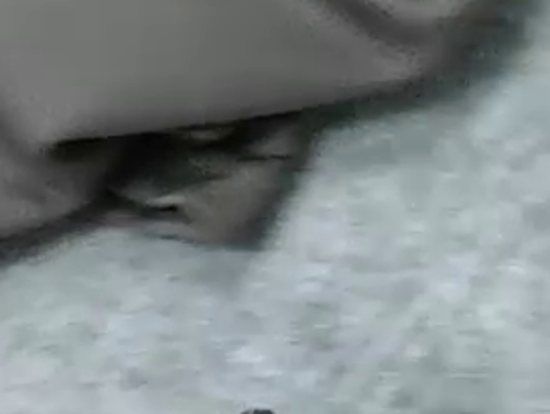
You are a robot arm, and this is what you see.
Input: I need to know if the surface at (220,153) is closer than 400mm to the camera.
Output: yes
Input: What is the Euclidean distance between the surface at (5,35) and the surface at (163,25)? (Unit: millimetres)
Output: 26mm
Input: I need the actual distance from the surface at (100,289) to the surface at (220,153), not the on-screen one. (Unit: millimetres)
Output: 33mm
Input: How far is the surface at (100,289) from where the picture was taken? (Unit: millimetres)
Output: 169mm
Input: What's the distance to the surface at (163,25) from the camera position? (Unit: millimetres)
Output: 156mm
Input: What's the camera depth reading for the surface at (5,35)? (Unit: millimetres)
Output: 158mm
